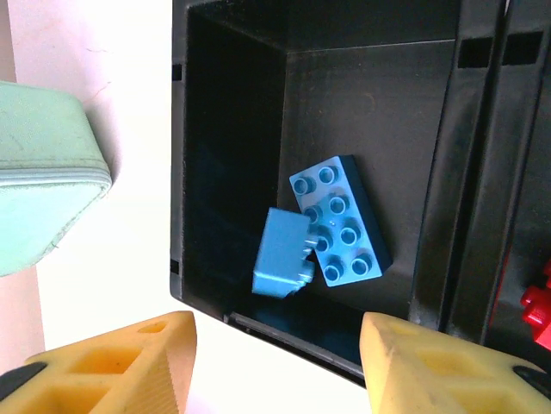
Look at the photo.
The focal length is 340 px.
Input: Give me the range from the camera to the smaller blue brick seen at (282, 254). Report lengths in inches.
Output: about 6.9 inches
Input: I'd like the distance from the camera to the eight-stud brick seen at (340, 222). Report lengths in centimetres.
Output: about 17.5 centimetres
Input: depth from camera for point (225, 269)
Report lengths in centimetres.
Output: about 19.1 centimetres
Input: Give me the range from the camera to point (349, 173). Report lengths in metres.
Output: about 0.174 metres
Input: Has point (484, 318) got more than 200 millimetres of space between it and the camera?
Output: no
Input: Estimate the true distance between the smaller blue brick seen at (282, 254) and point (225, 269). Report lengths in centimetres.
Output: about 3.7 centimetres
